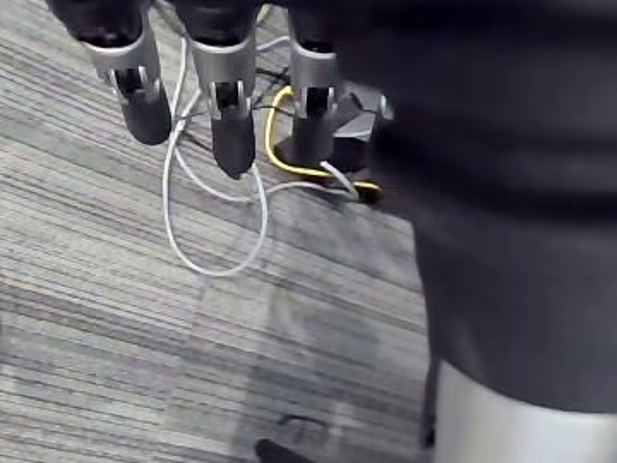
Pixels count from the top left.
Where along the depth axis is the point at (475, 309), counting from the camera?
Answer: 6.6cm
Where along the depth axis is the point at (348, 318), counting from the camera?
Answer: 70.0cm
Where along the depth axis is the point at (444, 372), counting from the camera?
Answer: 7.6cm
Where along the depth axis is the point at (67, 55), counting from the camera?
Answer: 56.9cm
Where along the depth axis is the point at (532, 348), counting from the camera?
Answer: 6.2cm
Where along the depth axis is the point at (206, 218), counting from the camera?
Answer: 62.2cm
